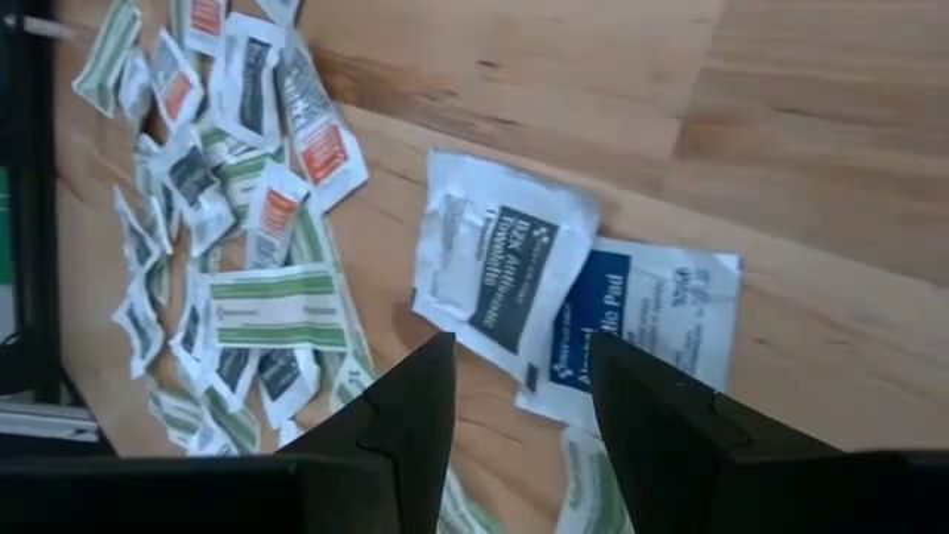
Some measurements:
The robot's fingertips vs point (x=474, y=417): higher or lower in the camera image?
The robot's fingertips are higher in the camera image.
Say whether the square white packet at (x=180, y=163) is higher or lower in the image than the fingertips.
The square white packet at (x=180, y=163) is higher in the image.
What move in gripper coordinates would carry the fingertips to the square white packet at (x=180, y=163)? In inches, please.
In the tool frame, the offset from the fingertips to the square white packet at (x=180, y=163) is 6.3 inches left, 0.8 inches up and 5.7 inches forward.
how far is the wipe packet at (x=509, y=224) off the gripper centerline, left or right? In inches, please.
About 0.1 inches left, I think.
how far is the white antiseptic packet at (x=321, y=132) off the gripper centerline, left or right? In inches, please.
About 2.8 inches left, I think.
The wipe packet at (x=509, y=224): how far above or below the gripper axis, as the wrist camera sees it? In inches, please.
Move 0.8 inches up.
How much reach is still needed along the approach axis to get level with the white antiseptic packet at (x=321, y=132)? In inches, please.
The white antiseptic packet at (x=321, y=132) is 3.5 inches ahead.
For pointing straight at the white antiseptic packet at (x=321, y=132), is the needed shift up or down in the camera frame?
That's a move up.
